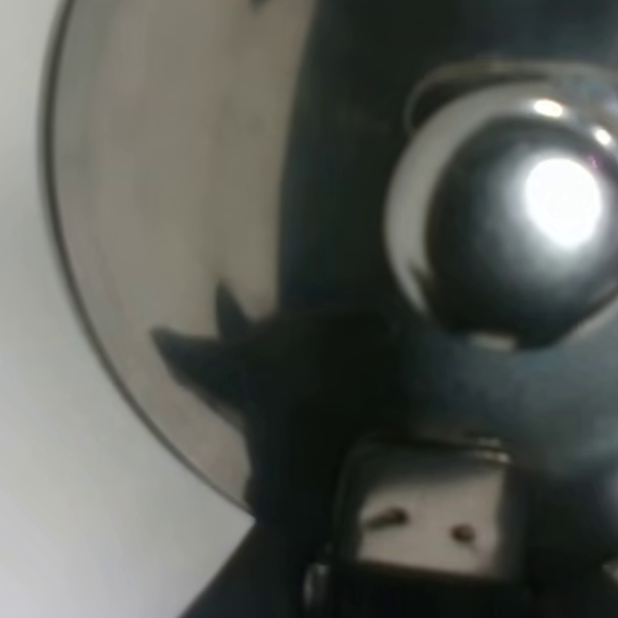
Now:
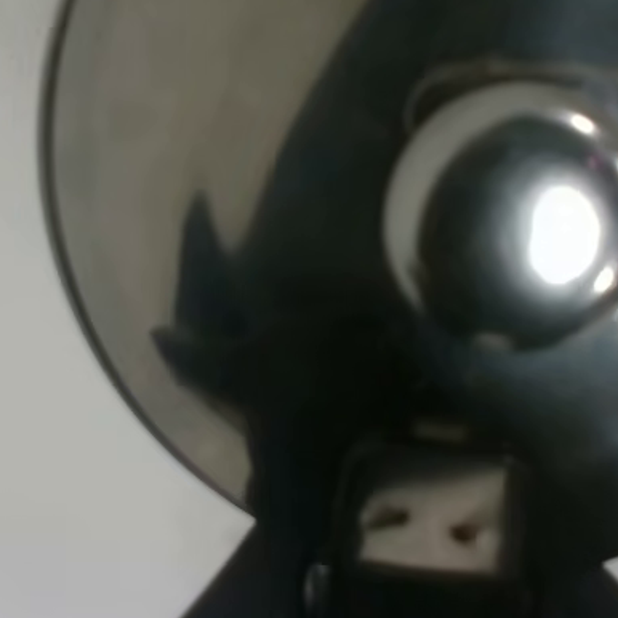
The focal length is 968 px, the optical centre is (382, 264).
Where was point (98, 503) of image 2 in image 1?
out of view
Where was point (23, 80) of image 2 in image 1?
out of view
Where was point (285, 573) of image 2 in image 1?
on the gripper
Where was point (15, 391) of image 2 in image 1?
out of view
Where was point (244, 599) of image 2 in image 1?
on the gripper
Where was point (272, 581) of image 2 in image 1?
on the gripper
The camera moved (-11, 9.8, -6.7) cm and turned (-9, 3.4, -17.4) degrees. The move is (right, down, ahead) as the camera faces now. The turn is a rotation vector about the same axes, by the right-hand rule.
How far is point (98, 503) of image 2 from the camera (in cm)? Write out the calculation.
Match in image 1: out of view, so can't triangulate
Depth ≈ 36.2 cm
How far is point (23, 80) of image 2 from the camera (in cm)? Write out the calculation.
Match in image 1: out of view, so can't triangulate
Depth ≈ 36.2 cm
